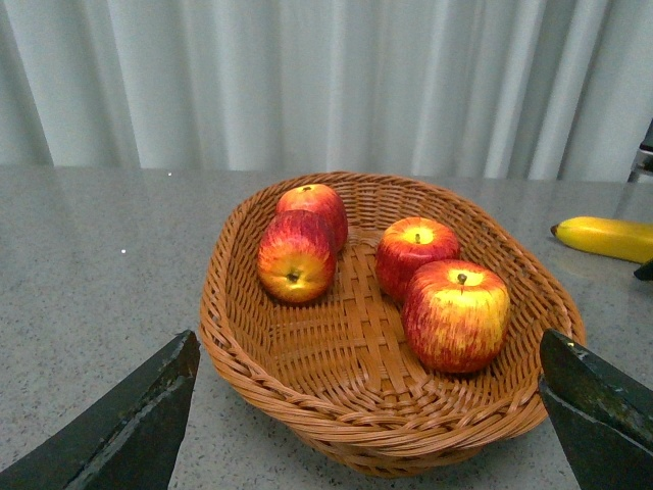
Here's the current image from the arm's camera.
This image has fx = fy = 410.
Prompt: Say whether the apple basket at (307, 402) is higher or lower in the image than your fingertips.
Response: lower

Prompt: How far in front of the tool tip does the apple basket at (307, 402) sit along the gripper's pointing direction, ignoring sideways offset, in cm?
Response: 5.0

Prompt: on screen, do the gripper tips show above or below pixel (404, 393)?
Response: above

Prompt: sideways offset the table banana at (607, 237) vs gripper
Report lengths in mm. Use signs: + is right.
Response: 296

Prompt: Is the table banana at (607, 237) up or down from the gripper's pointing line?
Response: down

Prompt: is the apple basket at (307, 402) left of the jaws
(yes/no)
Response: yes

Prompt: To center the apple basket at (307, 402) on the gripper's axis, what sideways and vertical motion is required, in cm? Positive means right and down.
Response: (-1.7, 8.4)

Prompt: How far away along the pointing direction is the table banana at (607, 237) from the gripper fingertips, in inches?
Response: 12.1

